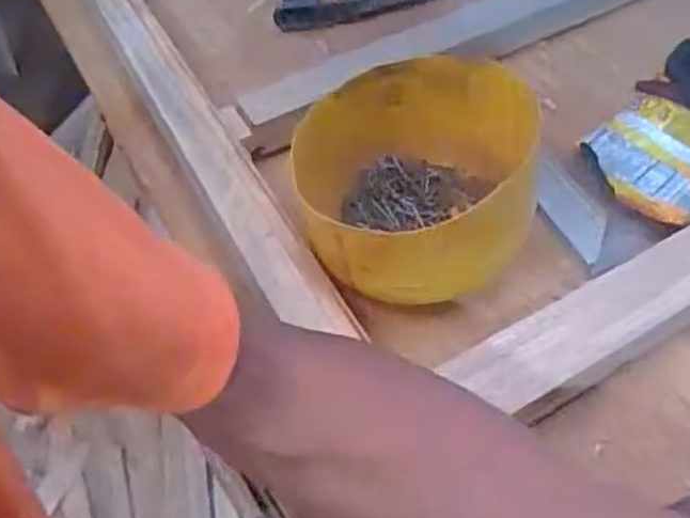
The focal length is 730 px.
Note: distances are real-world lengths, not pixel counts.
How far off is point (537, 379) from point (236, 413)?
0.172 m

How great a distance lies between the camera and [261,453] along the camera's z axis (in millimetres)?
341

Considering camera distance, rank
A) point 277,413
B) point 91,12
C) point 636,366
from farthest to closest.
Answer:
point 91,12 → point 636,366 → point 277,413

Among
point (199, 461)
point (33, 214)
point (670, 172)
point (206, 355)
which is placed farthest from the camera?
point (199, 461)

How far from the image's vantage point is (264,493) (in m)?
1.512

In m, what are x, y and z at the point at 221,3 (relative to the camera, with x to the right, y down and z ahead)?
(-0.128, -0.268, 0.752)

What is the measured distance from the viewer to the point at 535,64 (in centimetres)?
61.4

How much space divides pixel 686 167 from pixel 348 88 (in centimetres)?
25.4

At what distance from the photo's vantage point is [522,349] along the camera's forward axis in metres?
0.419

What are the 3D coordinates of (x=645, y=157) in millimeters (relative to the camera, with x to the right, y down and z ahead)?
(222, -75, 514)

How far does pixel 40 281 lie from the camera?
10.12 inches

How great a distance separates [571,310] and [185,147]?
0.305 meters

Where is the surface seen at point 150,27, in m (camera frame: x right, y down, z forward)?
(-0.182, -0.219, 0.685)

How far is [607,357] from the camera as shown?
41.5 cm

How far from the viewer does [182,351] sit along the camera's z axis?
0.285 metres

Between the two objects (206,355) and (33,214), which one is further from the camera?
(206,355)

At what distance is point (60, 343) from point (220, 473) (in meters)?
1.326

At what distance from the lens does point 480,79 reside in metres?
0.499

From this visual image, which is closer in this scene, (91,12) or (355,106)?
(355,106)

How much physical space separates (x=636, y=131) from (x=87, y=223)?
1.341 feet

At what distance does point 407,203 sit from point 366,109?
0.277ft

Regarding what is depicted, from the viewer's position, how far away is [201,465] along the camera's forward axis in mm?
1603

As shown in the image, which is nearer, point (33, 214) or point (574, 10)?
point (33, 214)
